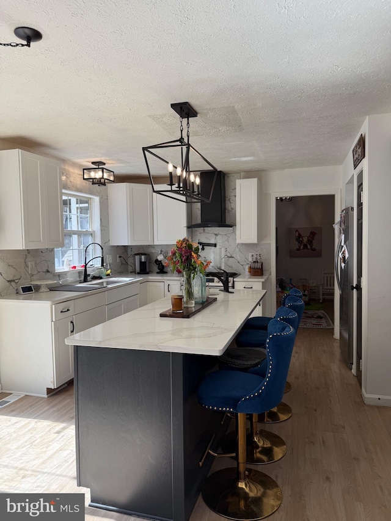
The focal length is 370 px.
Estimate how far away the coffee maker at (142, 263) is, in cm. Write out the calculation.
Edges: (141, 253), (141, 274)
Actual size ~ 33.7 cm
Size in the image = 274 - 253 = 21 px
Distance = focal length * actual size / size in the image = 370 * 33.7 / 21 = 593.8 cm
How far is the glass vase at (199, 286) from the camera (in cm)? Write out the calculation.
Edges: (198, 273), (200, 304)
Actual size ~ 24.6 cm
Size in the image = sqrt((200 - 198)**2 + (304 - 273)**2) = 31 px
Distance = focal length * actual size / size in the image = 370 * 24.6 / 31 = 293.6 cm
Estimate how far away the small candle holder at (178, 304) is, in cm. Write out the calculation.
Edges: (177, 294), (177, 312)
Actual size ~ 12.6 cm
Size in the image = 312 - 294 = 18 px
Distance = focal length * actual size / size in the image = 370 * 12.6 / 18 = 259.0 cm
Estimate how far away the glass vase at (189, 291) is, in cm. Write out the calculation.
Edges: (186, 271), (189, 307)
Actual size ~ 26.8 cm
Size in the image = sqrt((189 - 186)**2 + (307 - 271)**2) = 36 px
Distance = focal length * actual size / size in the image = 370 * 26.8 / 36 = 275.4 cm
